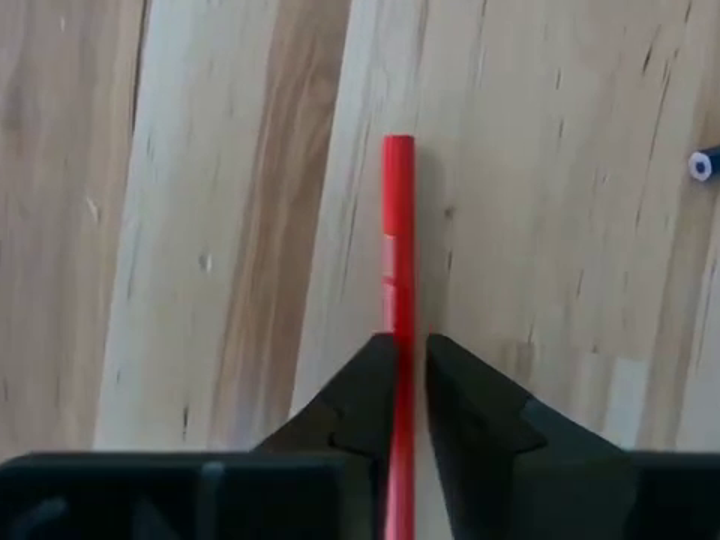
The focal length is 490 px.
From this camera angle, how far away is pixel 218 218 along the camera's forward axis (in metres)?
0.110

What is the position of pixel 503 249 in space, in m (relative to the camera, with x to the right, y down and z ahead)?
(0.034, -0.005, 0.113)

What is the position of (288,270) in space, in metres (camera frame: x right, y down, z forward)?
(-0.016, 0.000, 0.111)

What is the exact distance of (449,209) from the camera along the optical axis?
0.367ft

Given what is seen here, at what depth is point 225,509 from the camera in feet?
0.118

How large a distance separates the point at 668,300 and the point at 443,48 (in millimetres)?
81

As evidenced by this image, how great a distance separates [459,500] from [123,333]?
3.13 inches

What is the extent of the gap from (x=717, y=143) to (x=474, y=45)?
0.209 ft

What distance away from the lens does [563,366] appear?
11.5 centimetres

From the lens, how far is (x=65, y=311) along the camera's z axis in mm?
109

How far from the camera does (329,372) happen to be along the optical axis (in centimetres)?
11.2

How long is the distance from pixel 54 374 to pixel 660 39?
160 millimetres

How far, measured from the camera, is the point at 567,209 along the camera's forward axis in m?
0.113

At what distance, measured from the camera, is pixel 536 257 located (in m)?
0.113

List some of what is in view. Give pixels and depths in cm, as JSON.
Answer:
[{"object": "long red pencil", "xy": [401, 255], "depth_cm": 10.7}]
